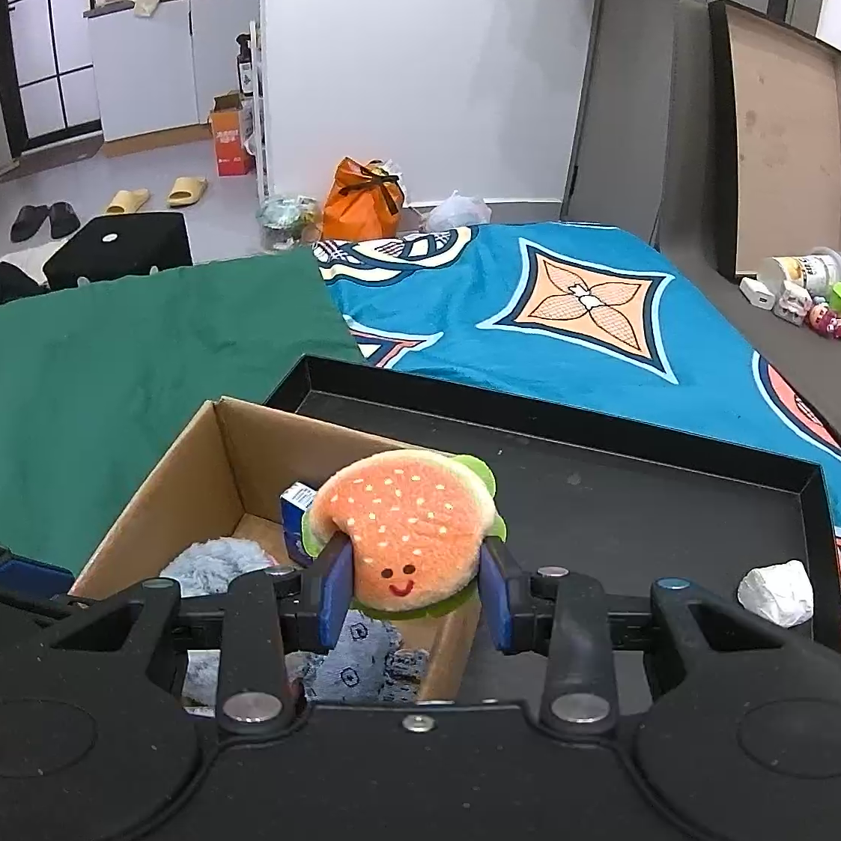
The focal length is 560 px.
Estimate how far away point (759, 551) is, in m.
0.328
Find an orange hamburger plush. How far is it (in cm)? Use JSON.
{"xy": [416, 514], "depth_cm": 13.5}
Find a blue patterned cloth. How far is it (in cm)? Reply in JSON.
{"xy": [574, 315], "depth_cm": 53.2}
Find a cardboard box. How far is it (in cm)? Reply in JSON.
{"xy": [234, 159], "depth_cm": 187.9}
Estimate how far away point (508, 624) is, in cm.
9.3
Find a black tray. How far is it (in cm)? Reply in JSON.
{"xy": [620, 501], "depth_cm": 36.4}
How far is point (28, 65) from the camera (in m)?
2.042
